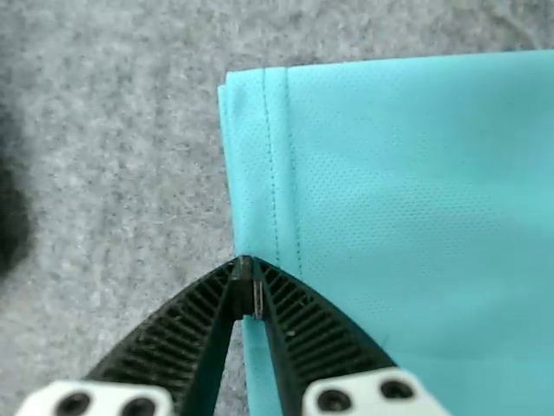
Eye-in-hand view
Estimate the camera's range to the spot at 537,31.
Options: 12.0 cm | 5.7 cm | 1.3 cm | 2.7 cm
12.0 cm
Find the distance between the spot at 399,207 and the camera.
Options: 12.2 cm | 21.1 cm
12.2 cm
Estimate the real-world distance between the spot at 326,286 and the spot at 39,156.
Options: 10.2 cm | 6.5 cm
10.2 cm
